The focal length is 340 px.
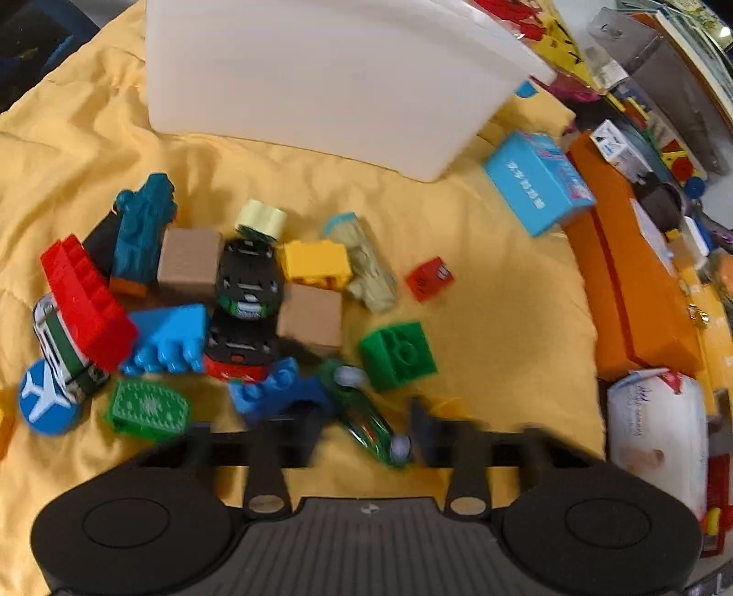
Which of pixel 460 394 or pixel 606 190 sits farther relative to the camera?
pixel 606 190

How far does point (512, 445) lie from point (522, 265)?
226 millimetres

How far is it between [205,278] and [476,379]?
16.8 cm

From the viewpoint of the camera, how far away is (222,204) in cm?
18.6

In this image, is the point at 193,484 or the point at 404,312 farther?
the point at 404,312

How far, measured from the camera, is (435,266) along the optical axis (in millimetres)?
212

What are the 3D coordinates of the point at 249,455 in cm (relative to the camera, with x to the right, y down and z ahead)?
(-3.0, 3.3, 7.9)

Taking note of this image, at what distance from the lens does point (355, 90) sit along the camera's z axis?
179 millimetres

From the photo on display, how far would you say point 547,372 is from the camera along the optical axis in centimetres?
23.3

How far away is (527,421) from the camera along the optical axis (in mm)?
210

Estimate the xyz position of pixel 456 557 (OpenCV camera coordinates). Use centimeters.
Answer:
(1.5, 3.9, 4.6)

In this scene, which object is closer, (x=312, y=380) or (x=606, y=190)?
(x=312, y=380)

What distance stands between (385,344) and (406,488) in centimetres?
7.8

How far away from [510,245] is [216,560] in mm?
297

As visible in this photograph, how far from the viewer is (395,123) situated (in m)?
0.206

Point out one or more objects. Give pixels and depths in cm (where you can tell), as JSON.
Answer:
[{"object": "red brick", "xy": [85, 303], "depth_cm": 10.0}, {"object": "plane", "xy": [46, 399]}, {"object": "white-and-green car", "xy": [60, 353]}, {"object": "teal brick", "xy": [144, 225], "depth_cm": 13.4}, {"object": "green toy car", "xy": [362, 420], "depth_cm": 14.7}, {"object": "small red cube", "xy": [429, 278], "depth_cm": 20.8}]

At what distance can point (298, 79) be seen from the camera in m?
0.168

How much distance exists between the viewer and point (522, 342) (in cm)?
23.6
